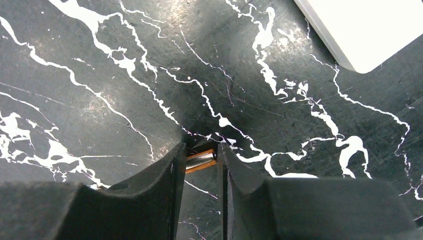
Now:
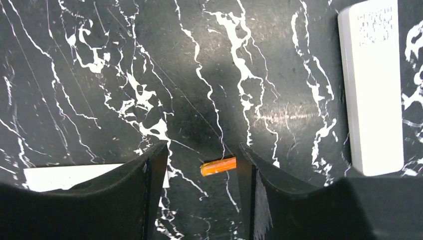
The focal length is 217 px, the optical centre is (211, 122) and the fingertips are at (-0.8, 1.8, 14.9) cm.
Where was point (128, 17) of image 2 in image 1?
out of view
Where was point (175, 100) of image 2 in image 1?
[44, 109]
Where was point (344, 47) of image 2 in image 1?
out of view
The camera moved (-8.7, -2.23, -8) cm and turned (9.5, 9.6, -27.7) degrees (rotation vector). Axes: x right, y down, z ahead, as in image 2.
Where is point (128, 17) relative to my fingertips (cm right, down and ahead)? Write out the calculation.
Same point in image 1: out of view, so can't triangulate
Depth by eye ≈ 18.9 cm
Right of the camera = (x - centre x) × depth / focal length = (128 - 211) × 18.9 / 217 = -7.2 cm
Down from the camera = (y - centre y) × depth / focal length = (17 - 122) × 18.9 / 217 = -9.1 cm
From the fingertips = (right, down, depth) - fingertips = (-7.2, -9.1, 18.9) - (-0.8, 1.8, 14.9) = (-6.4, -10.9, 4.0) cm
Between the fingers? no
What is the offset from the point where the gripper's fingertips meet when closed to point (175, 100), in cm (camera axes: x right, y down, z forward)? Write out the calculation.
Same point in image 1: (44, 109)
Lens distortion: small
With the camera's turn undone = (44, 109) rotated by (-9.5, -9.6, 27.7) degrees = (6, 49)
Parallax in x = 6 - 175 = -169 px
Pixels from centre = 6 - 211 = -205 px
Depth = (focal length × move right - pixels from centre × move ahead) / parallax = (217 × (-8.7) - (-205) × (-8)) / (-169) = (-1887.9 - 1640) / (-169) = -3527.9 / (-169) = 20.9 cm
Right of the camera = (x - centre x) × depth / focal length = (175 - 211) × 20.9 / 217 = -3.5 cm
Down from the camera = (y - centre y) × depth / focal length = (100 - 122) × 20.9 / 217 = -2.1 cm
From the fingertips = (right, down, depth) - fingertips = (-3.5, -2.1, 20.9) - (-0.8, 1.8, 14.9) = (-2.7, -3.9, 6.0) cm
Between the fingers? no
